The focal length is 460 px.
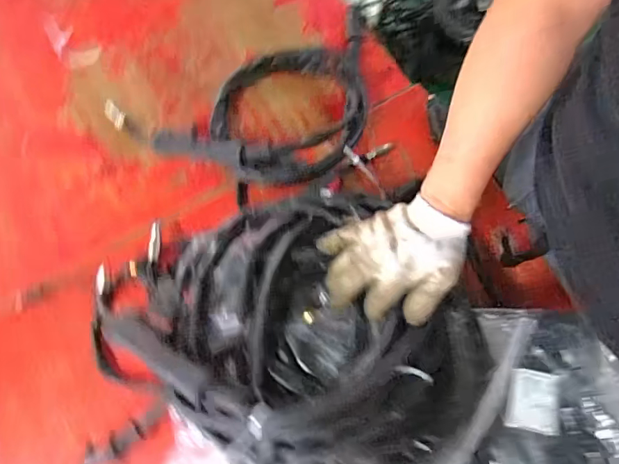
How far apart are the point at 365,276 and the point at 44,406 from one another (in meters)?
0.51

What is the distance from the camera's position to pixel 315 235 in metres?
0.56

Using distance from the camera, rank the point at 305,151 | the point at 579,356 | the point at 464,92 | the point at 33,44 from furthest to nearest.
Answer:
1. the point at 33,44
2. the point at 305,151
3. the point at 579,356
4. the point at 464,92

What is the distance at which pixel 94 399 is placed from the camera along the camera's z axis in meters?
0.67

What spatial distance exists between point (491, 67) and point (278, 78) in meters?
0.42

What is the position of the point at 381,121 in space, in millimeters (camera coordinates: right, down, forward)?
(122, -187, 778)

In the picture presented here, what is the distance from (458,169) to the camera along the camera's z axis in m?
0.51

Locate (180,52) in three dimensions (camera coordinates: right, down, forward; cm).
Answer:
(-22.3, -30.9, 79.7)

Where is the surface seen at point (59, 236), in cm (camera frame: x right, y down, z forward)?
(-38.7, 0.7, 71.0)

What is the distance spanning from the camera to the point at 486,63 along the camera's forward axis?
0.46 metres

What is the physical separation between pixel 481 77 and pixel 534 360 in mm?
349

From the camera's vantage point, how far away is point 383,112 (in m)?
0.79

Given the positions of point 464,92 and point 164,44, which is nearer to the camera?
point 464,92

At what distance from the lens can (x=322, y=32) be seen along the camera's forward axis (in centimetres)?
87.3

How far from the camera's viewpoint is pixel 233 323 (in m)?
0.58

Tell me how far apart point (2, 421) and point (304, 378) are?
46.6 centimetres

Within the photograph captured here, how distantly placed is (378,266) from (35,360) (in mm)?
532

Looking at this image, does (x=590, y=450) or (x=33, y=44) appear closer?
(x=590, y=450)

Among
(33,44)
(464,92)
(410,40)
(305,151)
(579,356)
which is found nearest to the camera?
(464,92)

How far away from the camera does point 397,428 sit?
47.8 centimetres

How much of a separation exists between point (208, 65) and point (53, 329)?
50.5 cm

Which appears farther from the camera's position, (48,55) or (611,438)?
(48,55)

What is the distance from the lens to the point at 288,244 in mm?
555
